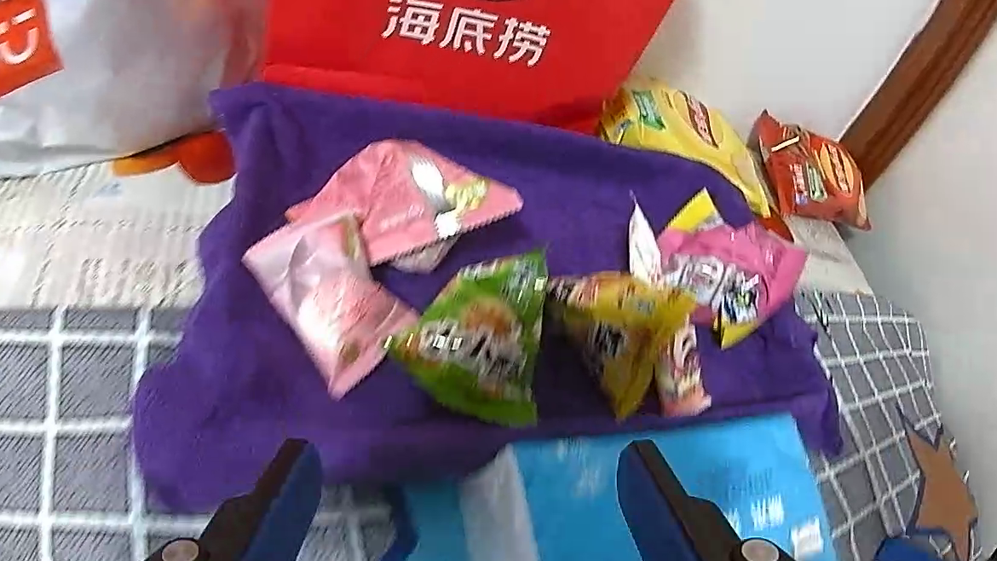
**Question:** To move the view from the yellow packet at (622, 322) over to the green snack packet at (470, 349), should the frame pan right or left?
**Answer:** Left

**Question:** If this photo were rotated a full 360 degrees, would the green snack packet at (470, 349) end up to the left or right of the yellow packet at (622, 322)?
**Answer:** Left

**Question:** After a top-bottom mirror of this image, would the part of the purple cloth at (239, 388) sit in the right or left half?
**Answer:** Left

**Question:** If the purple cloth at (239, 388) is the target, which direction of camera turn would correct the aim, right or left?
**Answer:** Left

